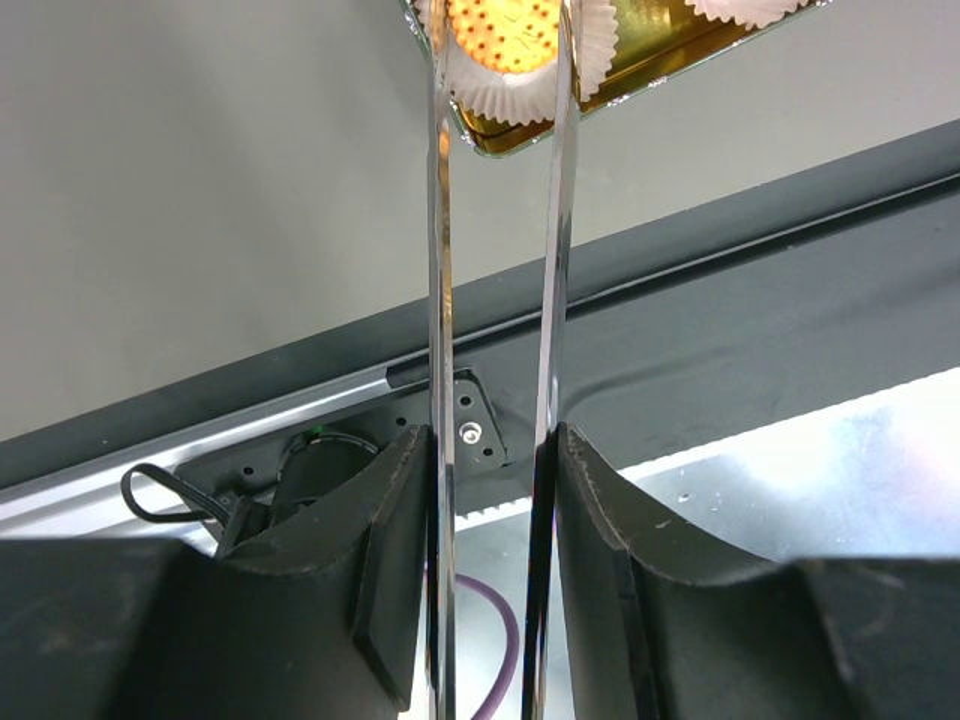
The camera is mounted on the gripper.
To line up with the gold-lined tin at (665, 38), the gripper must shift right.
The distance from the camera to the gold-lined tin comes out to 0.229 meters.
